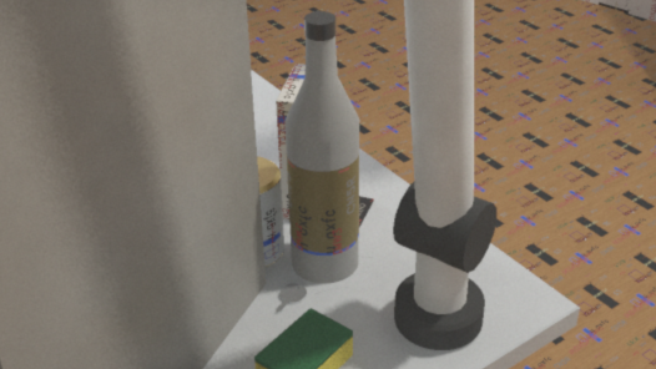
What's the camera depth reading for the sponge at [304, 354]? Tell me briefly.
85.9 centimeters or so.

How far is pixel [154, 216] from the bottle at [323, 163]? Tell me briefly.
About 21.6 centimeters apart.

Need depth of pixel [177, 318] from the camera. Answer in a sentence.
Its depth is about 81.7 centimeters.

